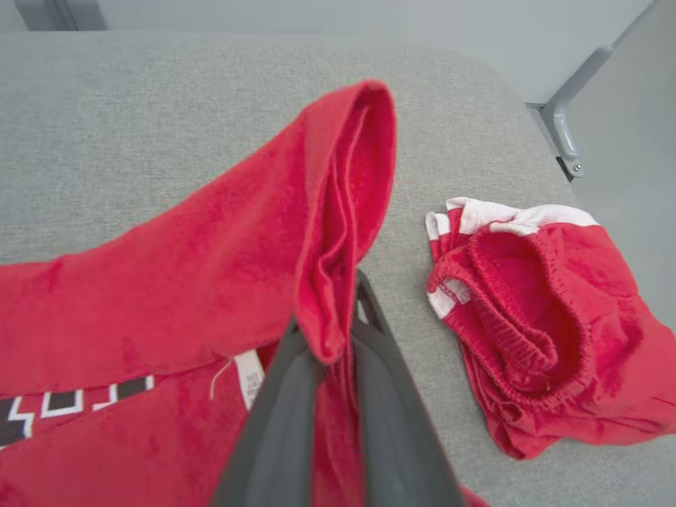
- smaller bunched red-and-white cloth position in the image: (548, 323)
- the spot at (397, 282) camera depth (centimeters): 22.4
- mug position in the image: Can't see any mug.
- closer: the spot at (114, 58) or the spot at (110, 425): spot at (110, 425)
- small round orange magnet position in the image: Not in frame.
